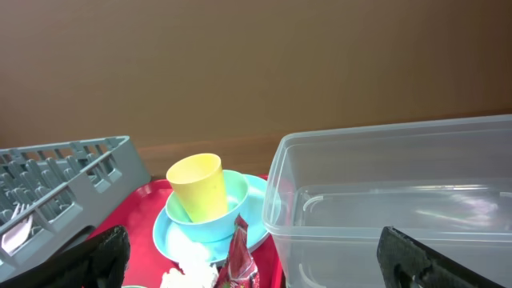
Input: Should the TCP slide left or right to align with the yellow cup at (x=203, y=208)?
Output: Left.
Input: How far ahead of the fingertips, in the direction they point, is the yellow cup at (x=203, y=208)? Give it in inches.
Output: 7.9in.
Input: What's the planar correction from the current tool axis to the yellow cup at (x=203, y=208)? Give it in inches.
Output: 2.6in to the left and 5.8in down.
